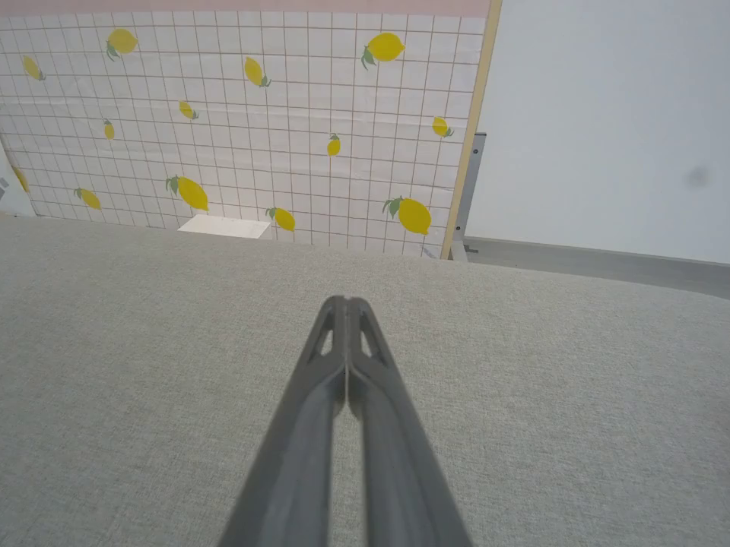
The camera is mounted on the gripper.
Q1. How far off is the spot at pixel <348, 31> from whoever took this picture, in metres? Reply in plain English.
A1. The distance between the lens and the spot at pixel <348, 31> is 0.741 metres.

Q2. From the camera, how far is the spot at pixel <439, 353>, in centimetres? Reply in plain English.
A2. The spot at pixel <439, 353> sits 30.4 centimetres from the camera.

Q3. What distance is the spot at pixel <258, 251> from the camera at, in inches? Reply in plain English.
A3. In this image, the depth of the spot at pixel <258, 251> is roughly 17.1 inches.

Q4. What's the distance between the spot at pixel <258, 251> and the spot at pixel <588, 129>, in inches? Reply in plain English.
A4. The spot at pixel <258, 251> and the spot at pixel <588, 129> sit about 34.9 inches from each other.

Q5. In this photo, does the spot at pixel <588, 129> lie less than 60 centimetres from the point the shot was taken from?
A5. no

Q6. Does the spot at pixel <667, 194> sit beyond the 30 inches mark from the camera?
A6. yes

